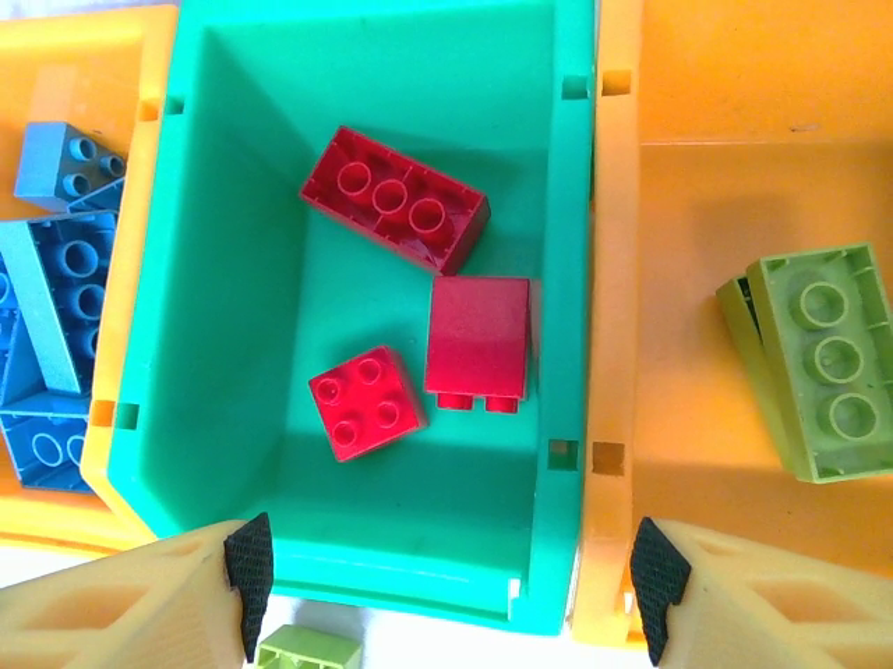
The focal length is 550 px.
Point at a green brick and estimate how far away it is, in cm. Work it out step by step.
Position in the image: (821, 365)
Endpoints: (808, 252), (858, 475)
Apparent size = √((858 − 808)² + (475 − 252)²) = 229 px
True size ≈ 6.3 cm
Distance = focal length × true size / apparent size = 550 × 6.3 / 229 = 15.1 cm
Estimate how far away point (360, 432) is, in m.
0.188
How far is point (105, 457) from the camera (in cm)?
14.4
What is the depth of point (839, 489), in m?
0.177
